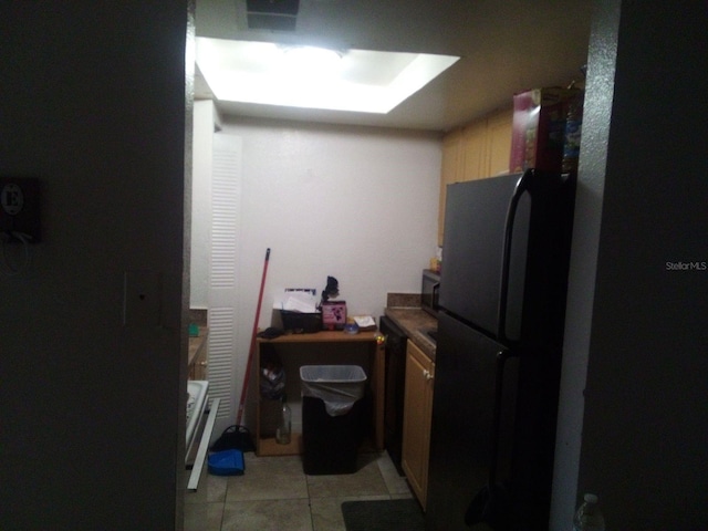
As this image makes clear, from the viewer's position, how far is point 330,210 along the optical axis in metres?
3.11

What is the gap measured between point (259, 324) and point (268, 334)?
231mm

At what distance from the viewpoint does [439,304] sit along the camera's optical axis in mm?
1769

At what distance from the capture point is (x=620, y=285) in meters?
1.05

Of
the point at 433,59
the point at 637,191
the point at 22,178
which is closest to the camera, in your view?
the point at 22,178

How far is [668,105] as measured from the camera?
105 centimetres

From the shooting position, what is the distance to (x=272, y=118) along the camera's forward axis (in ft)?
9.78

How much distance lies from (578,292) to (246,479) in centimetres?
226

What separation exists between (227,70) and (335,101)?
2.19 ft

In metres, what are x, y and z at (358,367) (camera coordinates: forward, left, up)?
(2.94, -0.03, -0.70)

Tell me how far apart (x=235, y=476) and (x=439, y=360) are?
1655 millimetres

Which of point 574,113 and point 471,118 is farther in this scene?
point 471,118

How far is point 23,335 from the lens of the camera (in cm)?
91

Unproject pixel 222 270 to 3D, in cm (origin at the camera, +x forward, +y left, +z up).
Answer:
(289, 88, -3)

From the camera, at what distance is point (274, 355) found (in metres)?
2.99

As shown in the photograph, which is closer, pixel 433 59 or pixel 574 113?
pixel 574 113

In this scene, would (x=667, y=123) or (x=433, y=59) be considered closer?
(x=667, y=123)

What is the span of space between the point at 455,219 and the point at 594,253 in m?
0.63

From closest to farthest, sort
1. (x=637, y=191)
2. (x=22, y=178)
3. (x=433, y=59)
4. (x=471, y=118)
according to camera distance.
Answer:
(x=22, y=178) → (x=637, y=191) → (x=433, y=59) → (x=471, y=118)

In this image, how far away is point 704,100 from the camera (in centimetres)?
106

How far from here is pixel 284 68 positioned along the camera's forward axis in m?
2.53

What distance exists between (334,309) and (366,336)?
1.00 feet

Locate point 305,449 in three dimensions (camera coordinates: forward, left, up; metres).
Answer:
(2.66, 0.30, -1.13)
